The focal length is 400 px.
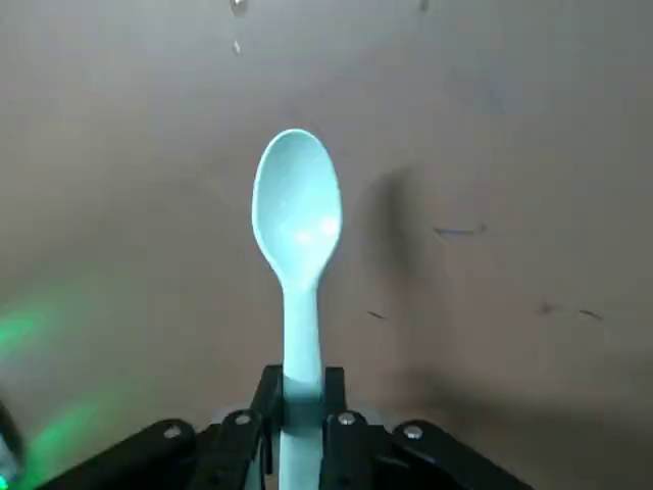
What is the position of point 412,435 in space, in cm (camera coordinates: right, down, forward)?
(2.2, 4.8, 10.0)

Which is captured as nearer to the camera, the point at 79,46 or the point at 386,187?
the point at 386,187

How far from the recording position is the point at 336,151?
0.177 meters

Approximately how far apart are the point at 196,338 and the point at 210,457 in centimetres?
18.8

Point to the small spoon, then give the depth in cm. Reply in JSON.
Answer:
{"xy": [297, 219], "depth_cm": 14.9}

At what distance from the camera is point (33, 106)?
25.6 centimetres

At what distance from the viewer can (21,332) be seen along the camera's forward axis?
0.371m

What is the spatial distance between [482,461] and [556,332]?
94mm

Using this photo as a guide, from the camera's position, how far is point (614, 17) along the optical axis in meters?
0.123

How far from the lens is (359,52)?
0.521 feet

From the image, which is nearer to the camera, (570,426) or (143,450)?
(143,450)

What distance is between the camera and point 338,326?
209 mm

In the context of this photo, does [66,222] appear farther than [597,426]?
Yes

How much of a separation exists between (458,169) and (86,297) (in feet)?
0.950

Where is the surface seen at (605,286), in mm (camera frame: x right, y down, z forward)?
(105, 15, 148)

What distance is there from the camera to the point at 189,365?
0.277 meters

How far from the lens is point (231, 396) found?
268 mm

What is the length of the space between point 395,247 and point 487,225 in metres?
0.041
